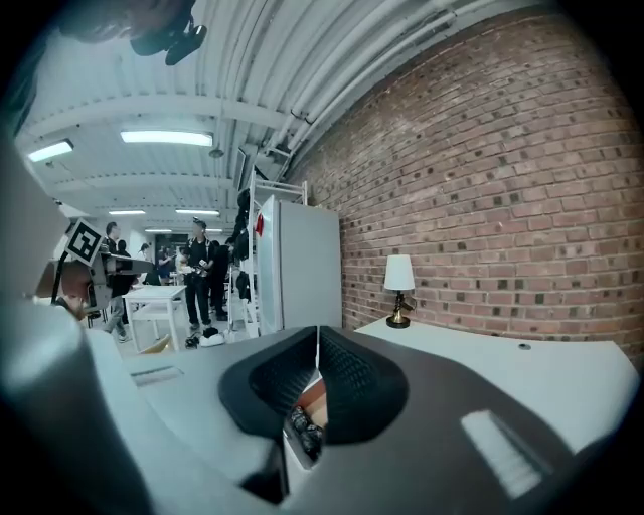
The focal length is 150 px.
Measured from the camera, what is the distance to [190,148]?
1.697 m

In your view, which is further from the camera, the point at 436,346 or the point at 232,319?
the point at 232,319

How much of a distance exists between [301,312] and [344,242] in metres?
0.638

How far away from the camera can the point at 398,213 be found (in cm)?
82.2

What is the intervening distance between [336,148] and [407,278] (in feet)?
4.260

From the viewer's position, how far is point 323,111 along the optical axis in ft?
3.656

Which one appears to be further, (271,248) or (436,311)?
(271,248)

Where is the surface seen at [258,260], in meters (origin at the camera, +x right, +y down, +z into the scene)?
(-0.484, 0.065, 1.201)

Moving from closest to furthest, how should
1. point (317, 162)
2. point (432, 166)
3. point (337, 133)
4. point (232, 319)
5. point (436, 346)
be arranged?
point (436, 346), point (432, 166), point (337, 133), point (317, 162), point (232, 319)

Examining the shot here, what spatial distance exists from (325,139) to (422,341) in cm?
188.7

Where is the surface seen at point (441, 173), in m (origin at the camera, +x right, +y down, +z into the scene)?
(0.625, -0.396, 0.591)

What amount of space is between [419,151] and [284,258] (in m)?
1.011

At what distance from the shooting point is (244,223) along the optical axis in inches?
77.79

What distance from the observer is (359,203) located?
3.551 feet

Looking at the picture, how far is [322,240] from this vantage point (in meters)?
1.081

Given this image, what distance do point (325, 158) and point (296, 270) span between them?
1.209 metres

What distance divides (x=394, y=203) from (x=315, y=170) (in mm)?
1105

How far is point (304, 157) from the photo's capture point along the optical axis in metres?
1.842

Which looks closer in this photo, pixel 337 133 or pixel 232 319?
pixel 337 133

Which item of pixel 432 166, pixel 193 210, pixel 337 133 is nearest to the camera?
pixel 432 166

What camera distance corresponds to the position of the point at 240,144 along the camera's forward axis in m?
1.914

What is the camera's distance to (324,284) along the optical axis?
1.066 m

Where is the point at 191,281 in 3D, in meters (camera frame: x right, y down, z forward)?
(-1.915, 0.444, 1.922)
